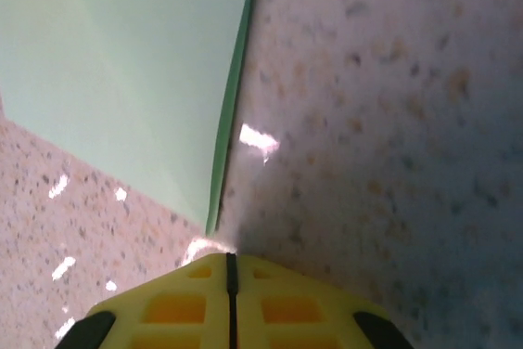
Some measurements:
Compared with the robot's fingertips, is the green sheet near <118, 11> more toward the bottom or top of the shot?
The green sheet near <118, 11> is closer to the top edge than the robot's fingertips.
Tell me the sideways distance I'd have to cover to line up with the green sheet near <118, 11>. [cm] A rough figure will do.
The left/right displacement of the green sheet near <118, 11> relative to the tool tip is 3 centimetres left.
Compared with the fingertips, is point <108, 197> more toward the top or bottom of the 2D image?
Point <108, 197> is closer to the top edge than the fingertips.
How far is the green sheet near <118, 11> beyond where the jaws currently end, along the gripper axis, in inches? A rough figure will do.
Looking down the gripper's axis, the fingertips are behind the green sheet near <118, 11> by 1 inch.
